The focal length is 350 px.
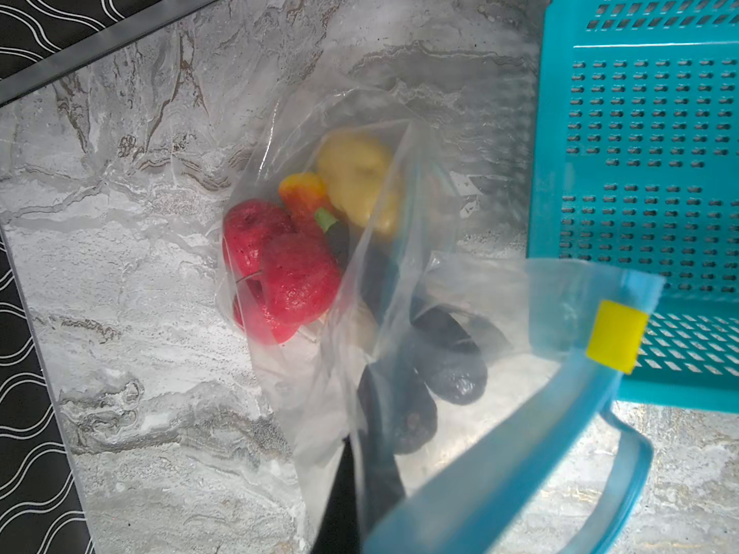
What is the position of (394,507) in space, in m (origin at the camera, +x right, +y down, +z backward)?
(0.005, 0.041, -0.070)

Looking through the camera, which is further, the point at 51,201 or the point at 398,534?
the point at 51,201

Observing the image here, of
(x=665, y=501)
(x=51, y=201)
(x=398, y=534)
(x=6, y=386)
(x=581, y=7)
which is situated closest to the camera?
(x=398, y=534)

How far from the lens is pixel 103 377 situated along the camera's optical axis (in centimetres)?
37.1

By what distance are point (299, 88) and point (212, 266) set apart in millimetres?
177

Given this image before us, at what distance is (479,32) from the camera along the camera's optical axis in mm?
279

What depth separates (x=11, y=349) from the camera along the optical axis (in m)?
0.41

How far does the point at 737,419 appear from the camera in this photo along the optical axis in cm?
28.5

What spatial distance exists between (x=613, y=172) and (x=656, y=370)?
5.95 inches

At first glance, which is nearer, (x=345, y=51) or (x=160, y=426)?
(x=345, y=51)

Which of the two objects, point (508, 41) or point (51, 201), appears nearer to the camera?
point (508, 41)

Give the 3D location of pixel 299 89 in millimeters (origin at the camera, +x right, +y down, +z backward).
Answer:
(-64, -160, -307)

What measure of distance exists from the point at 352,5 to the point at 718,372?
1.179 feet

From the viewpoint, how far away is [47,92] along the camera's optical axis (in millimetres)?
346

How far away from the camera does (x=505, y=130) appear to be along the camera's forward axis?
285mm

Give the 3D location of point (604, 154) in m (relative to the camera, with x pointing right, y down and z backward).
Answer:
(0.189, -0.093, -0.273)

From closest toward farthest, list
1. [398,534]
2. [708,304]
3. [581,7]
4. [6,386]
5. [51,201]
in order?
[398,534], [581,7], [708,304], [51,201], [6,386]

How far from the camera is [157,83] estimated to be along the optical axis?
0.33 metres

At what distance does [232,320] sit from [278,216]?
0.373 feet

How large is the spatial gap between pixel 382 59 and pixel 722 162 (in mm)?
281

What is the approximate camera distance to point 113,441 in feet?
1.24

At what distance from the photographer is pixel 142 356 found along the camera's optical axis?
36.2cm

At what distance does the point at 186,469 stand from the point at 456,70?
442 millimetres
